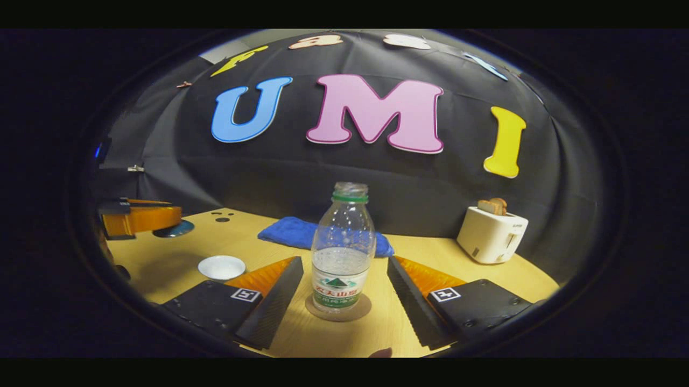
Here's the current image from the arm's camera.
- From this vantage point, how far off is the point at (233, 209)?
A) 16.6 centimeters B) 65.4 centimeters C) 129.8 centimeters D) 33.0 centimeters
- B)
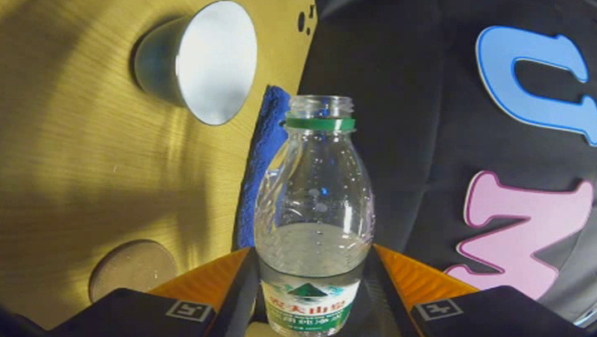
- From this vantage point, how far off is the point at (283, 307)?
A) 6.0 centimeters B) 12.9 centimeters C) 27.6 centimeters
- B)
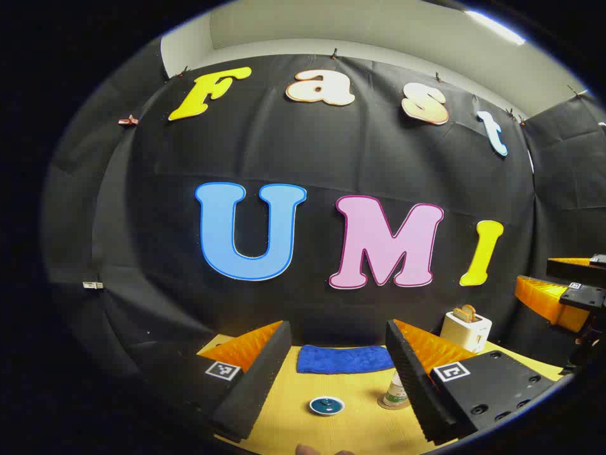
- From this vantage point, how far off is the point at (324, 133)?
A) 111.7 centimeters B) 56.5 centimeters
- B)
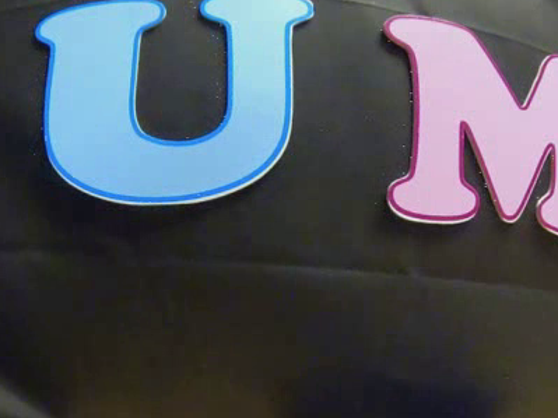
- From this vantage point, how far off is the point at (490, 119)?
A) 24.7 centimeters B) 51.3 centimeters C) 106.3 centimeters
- B)
